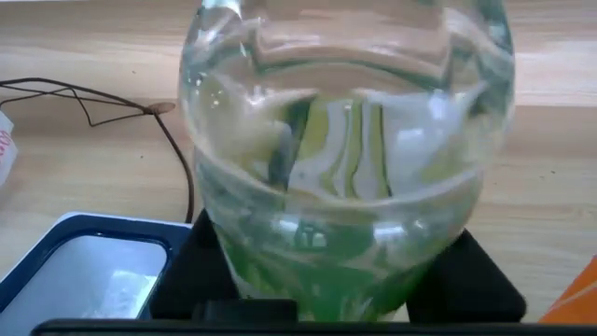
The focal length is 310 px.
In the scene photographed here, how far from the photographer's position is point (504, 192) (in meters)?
0.287

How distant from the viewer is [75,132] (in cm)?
43.0

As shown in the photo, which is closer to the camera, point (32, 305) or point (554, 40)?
point (32, 305)

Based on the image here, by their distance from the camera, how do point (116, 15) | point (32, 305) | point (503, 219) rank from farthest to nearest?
point (116, 15), point (503, 219), point (32, 305)

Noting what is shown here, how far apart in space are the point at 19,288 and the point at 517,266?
1.009 ft

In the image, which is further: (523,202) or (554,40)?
(554,40)

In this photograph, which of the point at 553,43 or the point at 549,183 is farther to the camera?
the point at 553,43

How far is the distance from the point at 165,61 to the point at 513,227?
503mm

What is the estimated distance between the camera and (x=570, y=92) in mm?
408

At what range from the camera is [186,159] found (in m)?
0.362

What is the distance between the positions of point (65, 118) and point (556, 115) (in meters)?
0.699

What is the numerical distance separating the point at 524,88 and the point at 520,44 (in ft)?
0.207

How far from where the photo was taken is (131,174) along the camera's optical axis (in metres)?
0.344

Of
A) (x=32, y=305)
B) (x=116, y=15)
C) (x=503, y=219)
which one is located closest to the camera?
(x=32, y=305)

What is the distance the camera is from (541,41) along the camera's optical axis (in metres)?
0.379

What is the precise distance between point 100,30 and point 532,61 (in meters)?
0.618

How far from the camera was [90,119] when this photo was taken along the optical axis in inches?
18.10

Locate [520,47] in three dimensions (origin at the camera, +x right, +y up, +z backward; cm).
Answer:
(28.3, 15.3, -38.6)

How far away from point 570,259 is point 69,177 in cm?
48.0

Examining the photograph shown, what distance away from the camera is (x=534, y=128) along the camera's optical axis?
1.231ft

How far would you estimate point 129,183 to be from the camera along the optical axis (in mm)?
329

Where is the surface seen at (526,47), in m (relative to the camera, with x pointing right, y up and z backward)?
(0.290, 0.153, -0.385)

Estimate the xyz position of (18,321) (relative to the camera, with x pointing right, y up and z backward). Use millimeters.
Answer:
(-127, -70, -138)
